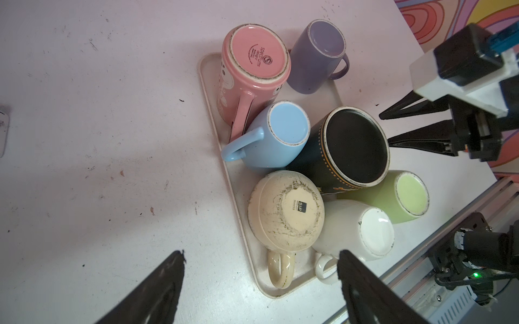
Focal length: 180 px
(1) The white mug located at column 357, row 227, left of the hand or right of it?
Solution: Right, as far as I can tell.
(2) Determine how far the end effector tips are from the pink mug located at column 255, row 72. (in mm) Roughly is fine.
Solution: It measures 184 millimeters.
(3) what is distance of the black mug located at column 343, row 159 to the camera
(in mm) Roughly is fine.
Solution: Maybe 222 millimeters.
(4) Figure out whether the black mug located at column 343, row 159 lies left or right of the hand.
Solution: My answer: right.
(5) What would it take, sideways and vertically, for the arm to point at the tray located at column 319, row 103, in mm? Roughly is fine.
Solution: Just 127 millimeters right and 17 millimeters up.
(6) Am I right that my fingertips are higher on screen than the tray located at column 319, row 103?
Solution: No.
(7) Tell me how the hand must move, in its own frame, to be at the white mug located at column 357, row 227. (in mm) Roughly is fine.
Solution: Go 114 millimeters right, 73 millimeters down and 92 millimeters forward.
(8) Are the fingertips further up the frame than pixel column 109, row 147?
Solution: No.
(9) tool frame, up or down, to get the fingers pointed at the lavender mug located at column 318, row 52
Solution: Shift up.
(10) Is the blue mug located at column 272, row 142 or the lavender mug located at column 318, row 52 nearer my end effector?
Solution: Go with the blue mug.
